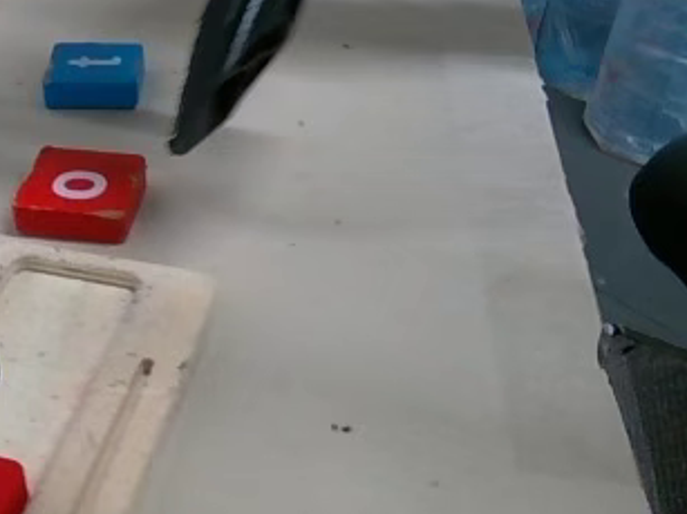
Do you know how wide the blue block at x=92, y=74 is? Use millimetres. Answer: Approx. 30 millimetres
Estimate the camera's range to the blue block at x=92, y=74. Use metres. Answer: Approx. 0.281 metres
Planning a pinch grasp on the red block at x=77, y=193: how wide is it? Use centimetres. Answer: Approx. 3.2 centimetres
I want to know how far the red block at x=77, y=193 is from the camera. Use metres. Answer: Approx. 0.233 metres
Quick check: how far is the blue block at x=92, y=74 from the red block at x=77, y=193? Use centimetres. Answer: Approx. 6.5 centimetres
